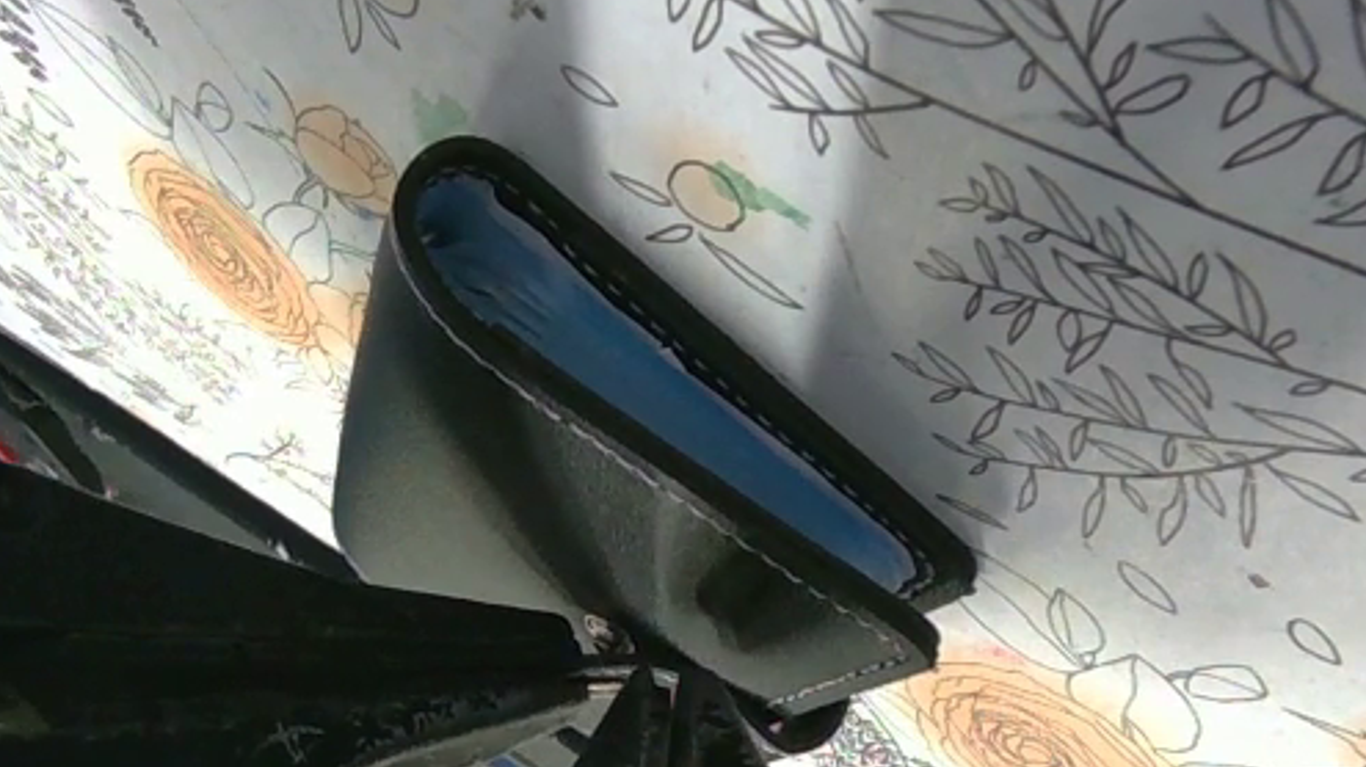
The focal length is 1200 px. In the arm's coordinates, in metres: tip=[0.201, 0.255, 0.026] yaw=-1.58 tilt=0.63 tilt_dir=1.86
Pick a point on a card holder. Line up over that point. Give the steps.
Card holder: pixel (594, 473)
Where the gripper would land: (777, 555)
Offset right in the image ≈ -0.013 m
Offset up in the image ≈ 0.032 m
Image right, in the arm's axes = (cos(yaw), sin(yaw)) = (cos(-1.58), sin(-1.58)) = (-0.009, -1.000)
Image up, in the arm's axes = (-sin(yaw), cos(yaw)) = (1.000, -0.009)
Move = offset right × image right + offset up × image up = -0.013 × (-0.009, -1.000) + 0.032 × (1.000, -0.009) = (0.032, 0.013) m
Goal = tip + move = (0.201, 0.255) + (0.032, 0.013) = (0.233, 0.268) m
Length of the move = √(0.032² + 0.013²) = 0.035 m
Lined up already (within 0.02 m)? 0.035 ≥ 0.02, so no
